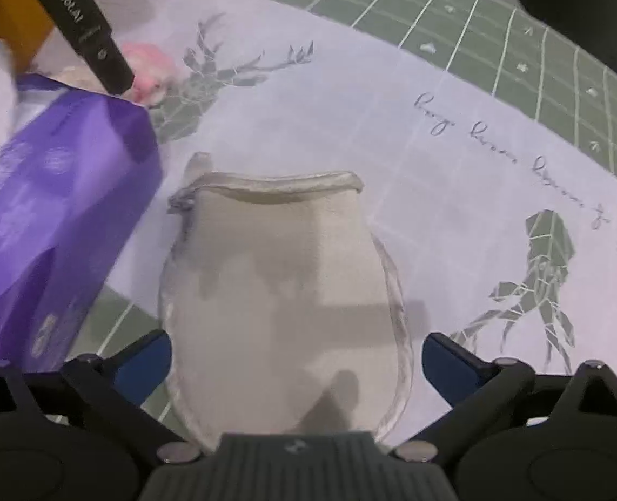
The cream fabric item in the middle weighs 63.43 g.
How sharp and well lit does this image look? The image is rather soft and grainy, with dim lighting and visible shadows across the middle.
What's the camera's distance to pixel x=437, y=366? (in millimeters) Number only. 118
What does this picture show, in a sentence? A gripper with blue pads is over a cream fabric pouch-like item lying on a white printed cloth, with a shiny purple package to the left and a green surface with white lines underneath.
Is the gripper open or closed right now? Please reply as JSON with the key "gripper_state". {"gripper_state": "open"}
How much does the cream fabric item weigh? The cream fabric item weighs 63.43 g.
Could you estimate how far the green checked tablecloth at x=467, y=11 is from the camera? (in millimeters) Number only. 370
